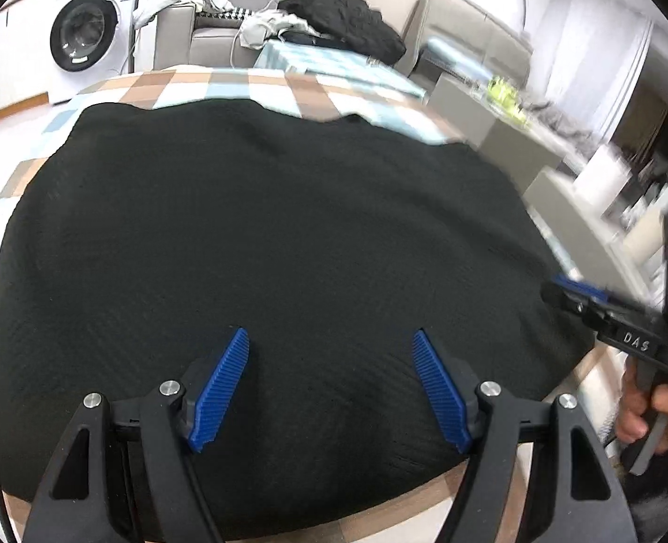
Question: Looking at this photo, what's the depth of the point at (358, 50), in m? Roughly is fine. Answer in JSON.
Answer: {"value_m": 1.39}

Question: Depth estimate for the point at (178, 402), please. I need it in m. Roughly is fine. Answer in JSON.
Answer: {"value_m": 0.07}

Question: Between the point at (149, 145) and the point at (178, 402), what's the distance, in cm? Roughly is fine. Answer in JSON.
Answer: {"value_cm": 21}

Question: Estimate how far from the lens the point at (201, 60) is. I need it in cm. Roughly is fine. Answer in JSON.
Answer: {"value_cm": 120}

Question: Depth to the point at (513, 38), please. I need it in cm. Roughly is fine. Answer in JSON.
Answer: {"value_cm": 205}

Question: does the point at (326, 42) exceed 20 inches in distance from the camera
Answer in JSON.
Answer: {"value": true}

